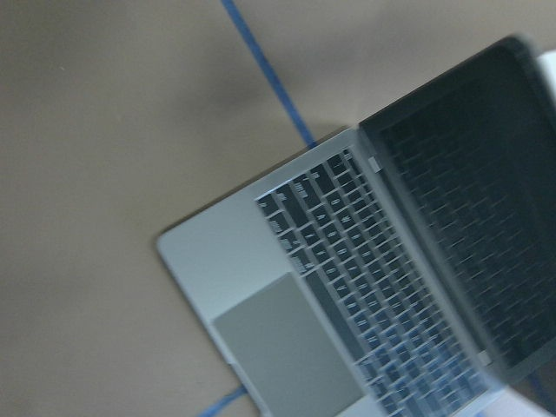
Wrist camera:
I'd like the distance from the camera to the surface at [460, 334].
Answer:
Roughly 40 cm.
Could you work out the distance between the surface at [400, 402] and the surface at [379, 122]?
Answer:
Roughly 27 cm.
Say the depth of the surface at [388, 202].
Answer:
Roughly 39 cm.
The surface at [379, 122] and the surface at [48, 334]: which one is nearer to the camera?
Answer:
The surface at [48, 334].
How far into the scene is the surface at [400, 402], counting from the camera?
Answer:
Roughly 38 cm.
